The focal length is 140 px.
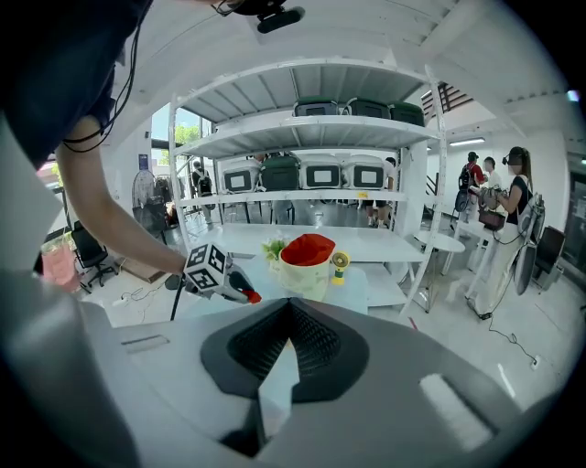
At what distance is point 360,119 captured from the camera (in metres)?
0.577

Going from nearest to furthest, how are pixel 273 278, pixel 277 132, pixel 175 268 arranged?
pixel 175 268 → pixel 273 278 → pixel 277 132

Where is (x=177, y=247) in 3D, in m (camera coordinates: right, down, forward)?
(-2.313, 0.311, 2.262)

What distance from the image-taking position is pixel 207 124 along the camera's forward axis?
4.449 meters

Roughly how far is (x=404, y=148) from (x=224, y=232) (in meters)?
1.926

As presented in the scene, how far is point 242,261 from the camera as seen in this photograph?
5.437 feet

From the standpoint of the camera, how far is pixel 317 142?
1046 mm

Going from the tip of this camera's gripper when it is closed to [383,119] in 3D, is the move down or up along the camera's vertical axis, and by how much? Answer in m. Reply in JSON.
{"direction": "up", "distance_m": 0.674}

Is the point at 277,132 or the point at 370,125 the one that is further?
the point at 277,132

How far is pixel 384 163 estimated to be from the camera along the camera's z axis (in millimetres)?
821

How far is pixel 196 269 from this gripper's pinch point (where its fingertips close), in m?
0.228

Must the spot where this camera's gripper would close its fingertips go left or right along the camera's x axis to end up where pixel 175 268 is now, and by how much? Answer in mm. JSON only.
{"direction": "left", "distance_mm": 275}

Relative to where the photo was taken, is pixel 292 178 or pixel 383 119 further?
pixel 292 178

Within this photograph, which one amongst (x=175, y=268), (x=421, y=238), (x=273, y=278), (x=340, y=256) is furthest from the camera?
(x=421, y=238)

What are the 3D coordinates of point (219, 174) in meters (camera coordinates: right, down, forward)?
(-0.861, -0.669, 1.422)

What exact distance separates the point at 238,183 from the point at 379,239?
1250 mm

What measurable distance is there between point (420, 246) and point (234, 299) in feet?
4.764

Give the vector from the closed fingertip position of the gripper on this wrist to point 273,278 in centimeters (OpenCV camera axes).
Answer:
(-9.0, 17.2, 53.5)

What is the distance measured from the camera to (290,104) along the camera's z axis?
101.9 centimetres

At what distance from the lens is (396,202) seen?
120.4 cm

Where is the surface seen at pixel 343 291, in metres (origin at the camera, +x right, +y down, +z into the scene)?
(0.211, 0.251, 0.536)

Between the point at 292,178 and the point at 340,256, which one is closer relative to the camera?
the point at 340,256

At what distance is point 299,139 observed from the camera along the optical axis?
0.971 meters

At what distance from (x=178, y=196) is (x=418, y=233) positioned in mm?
2128

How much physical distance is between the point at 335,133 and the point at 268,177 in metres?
0.574

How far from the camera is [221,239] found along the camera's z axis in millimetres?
1155

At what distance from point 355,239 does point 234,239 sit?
3.389 feet
